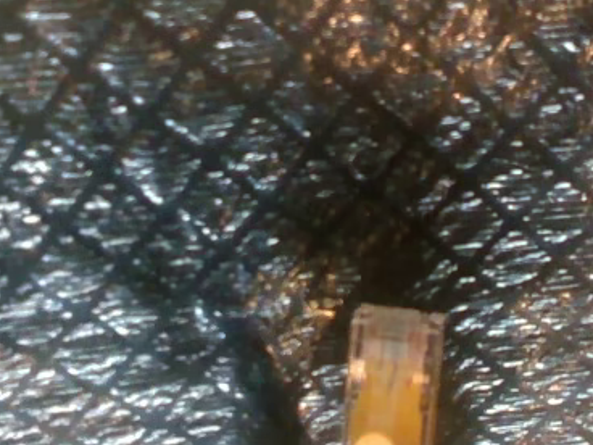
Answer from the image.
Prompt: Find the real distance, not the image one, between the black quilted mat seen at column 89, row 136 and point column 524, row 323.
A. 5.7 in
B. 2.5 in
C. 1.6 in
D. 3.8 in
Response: B

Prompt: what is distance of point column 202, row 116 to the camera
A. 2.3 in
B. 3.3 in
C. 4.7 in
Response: C

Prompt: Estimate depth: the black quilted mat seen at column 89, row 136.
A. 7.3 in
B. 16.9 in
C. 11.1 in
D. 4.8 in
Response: D

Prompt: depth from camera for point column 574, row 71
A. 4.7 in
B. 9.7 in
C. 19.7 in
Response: A

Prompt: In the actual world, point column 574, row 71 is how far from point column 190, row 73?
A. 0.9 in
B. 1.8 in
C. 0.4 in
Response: B

